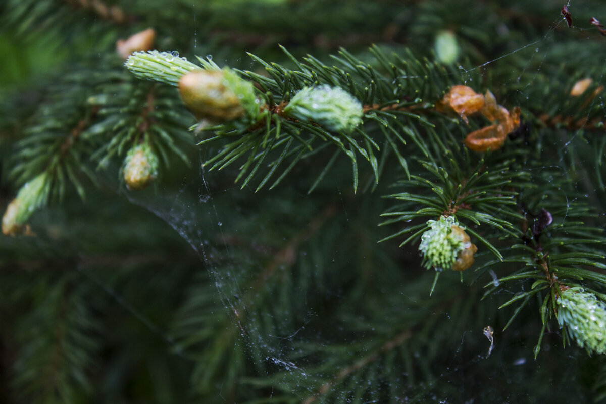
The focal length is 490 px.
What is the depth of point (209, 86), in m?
0.098
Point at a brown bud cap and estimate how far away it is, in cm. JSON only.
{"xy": [210, 96], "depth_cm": 9.8}
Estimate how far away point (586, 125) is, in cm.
15.5
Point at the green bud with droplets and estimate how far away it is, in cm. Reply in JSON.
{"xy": [326, 108], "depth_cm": 11.2}
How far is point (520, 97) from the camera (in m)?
0.163
